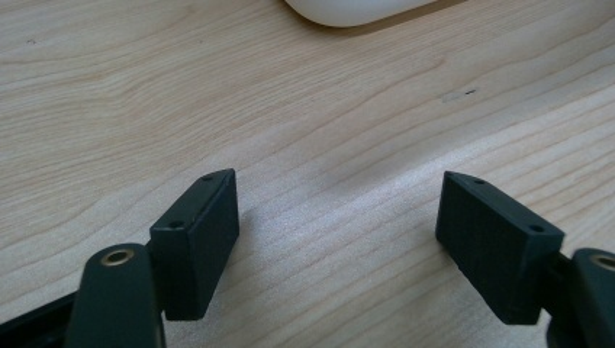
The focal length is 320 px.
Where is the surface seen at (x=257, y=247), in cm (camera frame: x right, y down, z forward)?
(-1.7, 2.4, 10.5)

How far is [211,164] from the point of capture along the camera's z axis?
12.0cm

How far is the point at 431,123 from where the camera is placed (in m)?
0.13

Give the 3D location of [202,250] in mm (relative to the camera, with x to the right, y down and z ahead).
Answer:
(-23, 16, 68)

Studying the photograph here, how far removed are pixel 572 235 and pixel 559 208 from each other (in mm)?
10

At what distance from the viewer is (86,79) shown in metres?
0.14

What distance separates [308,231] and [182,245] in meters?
0.05

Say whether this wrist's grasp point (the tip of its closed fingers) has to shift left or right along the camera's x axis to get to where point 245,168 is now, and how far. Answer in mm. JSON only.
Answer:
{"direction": "left", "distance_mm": 33}

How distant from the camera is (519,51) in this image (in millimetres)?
151

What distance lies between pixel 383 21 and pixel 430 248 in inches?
4.65

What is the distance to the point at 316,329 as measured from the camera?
0.305 ft

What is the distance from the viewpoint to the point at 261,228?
0.356ft

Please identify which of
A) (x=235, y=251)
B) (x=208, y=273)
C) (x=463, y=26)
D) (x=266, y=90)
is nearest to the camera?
(x=208, y=273)

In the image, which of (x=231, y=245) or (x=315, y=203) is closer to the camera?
(x=231, y=245)

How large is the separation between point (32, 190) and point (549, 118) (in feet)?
0.67

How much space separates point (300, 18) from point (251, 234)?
0.12 meters

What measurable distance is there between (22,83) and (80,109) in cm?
3.4

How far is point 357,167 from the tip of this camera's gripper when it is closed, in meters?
0.01

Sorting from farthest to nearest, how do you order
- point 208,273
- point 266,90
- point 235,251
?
point 266,90
point 235,251
point 208,273

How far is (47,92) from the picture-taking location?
0.453ft

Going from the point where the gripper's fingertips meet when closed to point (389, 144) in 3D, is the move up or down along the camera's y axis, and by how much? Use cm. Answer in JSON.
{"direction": "up", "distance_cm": 1.9}

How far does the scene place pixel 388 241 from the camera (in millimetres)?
106

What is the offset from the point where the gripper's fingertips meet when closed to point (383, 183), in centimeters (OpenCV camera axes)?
(1.8, -0.4, 0.3)

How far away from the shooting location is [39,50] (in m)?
0.15

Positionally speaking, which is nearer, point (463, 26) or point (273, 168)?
point (273, 168)

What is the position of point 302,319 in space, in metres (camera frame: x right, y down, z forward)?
(-0.002, 0.044, 0.094)

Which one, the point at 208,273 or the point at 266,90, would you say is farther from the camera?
the point at 266,90
